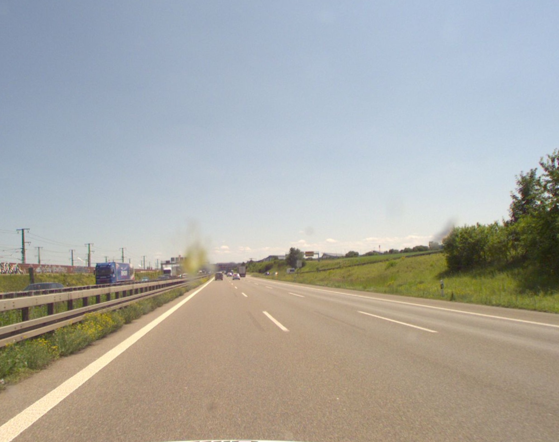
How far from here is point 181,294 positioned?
31.3 metres

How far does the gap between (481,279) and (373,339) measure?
93.3ft

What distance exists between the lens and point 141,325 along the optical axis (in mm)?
12834

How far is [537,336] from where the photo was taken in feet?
36.3

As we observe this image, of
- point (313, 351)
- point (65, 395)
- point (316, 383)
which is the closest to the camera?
point (65, 395)

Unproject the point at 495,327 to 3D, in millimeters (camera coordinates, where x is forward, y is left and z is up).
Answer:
(12670, -5643, -2884)

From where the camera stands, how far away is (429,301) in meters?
23.8

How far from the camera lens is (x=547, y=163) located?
31303 mm

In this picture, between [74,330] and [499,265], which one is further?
[499,265]

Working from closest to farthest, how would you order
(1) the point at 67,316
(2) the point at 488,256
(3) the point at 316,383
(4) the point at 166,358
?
1. (3) the point at 316,383
2. (4) the point at 166,358
3. (1) the point at 67,316
4. (2) the point at 488,256

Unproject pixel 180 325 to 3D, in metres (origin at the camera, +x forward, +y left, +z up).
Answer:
(12.84, 3.02, -3.09)

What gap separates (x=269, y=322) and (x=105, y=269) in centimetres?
5315

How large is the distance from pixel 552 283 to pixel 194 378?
92.3 feet

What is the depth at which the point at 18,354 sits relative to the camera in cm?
620

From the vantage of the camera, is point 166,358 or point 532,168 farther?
point 532,168

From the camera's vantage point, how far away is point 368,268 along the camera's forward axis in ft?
225

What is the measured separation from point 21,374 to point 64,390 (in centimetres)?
104

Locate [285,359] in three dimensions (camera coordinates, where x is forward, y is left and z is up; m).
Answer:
(7.77, -0.06, -2.43)

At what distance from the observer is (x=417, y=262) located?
56175 millimetres

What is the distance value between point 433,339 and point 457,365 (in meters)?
2.93

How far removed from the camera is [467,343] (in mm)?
9634

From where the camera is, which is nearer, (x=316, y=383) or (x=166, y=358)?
(x=316, y=383)

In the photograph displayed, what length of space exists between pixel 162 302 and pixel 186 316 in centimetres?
614
